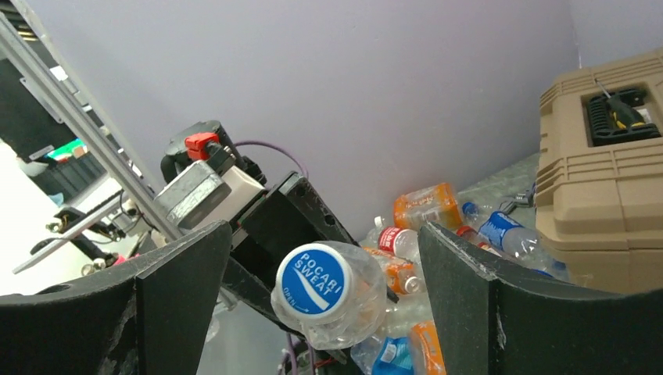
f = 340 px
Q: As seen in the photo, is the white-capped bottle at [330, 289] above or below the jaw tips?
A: below
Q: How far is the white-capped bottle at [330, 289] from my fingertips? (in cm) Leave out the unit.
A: 2.7
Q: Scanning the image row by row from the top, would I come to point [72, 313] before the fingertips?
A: no
